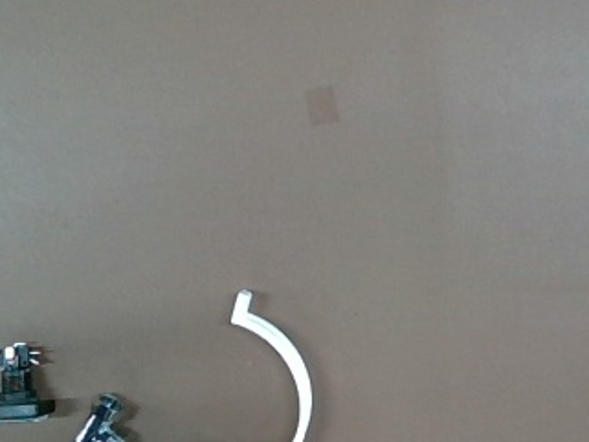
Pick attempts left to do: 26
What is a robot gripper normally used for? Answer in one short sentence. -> It is used to grasp and hold objects.
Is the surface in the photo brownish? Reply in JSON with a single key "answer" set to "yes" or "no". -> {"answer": "yes"}
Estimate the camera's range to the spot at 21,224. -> That's 624 mm.
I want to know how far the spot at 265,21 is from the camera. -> Looks like 591 mm.
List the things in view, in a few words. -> White curved piece, two dark mechanical parts, small faint patch, plain surface
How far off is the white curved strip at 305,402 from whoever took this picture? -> It's 590 mm away.
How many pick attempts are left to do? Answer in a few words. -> 26 pick attempts
